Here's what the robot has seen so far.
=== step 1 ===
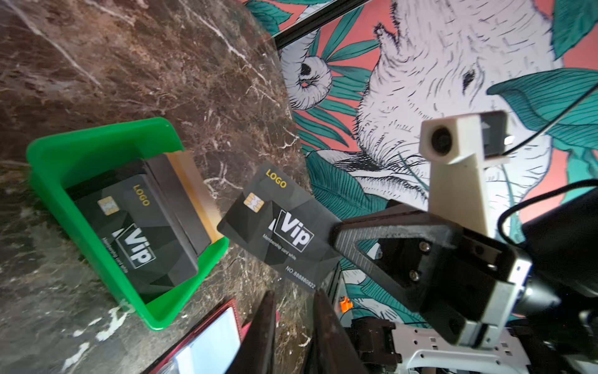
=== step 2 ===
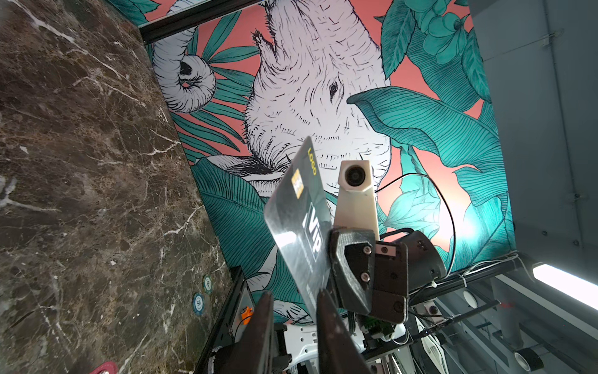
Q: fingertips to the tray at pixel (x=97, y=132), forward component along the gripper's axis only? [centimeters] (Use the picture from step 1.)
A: 7.7 cm along the approach axis.
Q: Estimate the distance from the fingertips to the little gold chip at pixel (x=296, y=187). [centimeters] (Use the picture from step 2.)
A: I'd put it at 4.8 cm.
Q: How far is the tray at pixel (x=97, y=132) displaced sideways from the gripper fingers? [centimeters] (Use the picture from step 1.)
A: Just about 12.7 cm to the left.
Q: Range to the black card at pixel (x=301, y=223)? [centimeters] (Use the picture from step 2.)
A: 9.9 cm.
